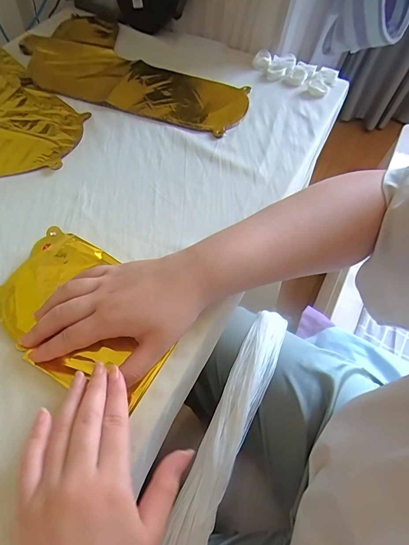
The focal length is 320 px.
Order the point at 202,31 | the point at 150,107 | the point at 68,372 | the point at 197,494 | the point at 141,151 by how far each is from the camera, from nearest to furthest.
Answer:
1. the point at 68,372
2. the point at 197,494
3. the point at 141,151
4. the point at 150,107
5. the point at 202,31

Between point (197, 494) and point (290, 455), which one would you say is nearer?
point (197, 494)

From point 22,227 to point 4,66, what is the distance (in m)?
0.343

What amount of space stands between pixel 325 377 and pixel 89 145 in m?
0.450

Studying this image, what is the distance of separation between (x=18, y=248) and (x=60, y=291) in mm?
93

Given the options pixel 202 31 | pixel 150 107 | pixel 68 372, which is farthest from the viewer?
pixel 202 31

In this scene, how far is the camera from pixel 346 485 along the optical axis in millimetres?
327

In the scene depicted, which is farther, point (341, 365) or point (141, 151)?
point (341, 365)

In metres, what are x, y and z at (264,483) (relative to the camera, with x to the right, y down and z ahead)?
(0.081, 0.313, 0.481)

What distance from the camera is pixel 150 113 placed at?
0.466m

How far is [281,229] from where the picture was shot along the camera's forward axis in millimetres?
312

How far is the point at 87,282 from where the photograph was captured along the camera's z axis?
0.280 m

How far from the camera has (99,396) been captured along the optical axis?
229 mm

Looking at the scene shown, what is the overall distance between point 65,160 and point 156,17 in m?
0.342

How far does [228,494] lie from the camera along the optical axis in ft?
1.623

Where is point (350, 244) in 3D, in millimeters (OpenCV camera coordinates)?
(134, -25, 340)

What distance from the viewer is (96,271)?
11.60 inches

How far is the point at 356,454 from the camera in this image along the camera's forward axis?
13.29 inches

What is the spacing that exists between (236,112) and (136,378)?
39.9 cm

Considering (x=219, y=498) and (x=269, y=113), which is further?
(x=269, y=113)

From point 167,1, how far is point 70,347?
574 mm

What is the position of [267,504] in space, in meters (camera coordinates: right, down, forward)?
(0.086, 0.344, 0.480)

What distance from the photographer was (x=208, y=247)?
0.297m
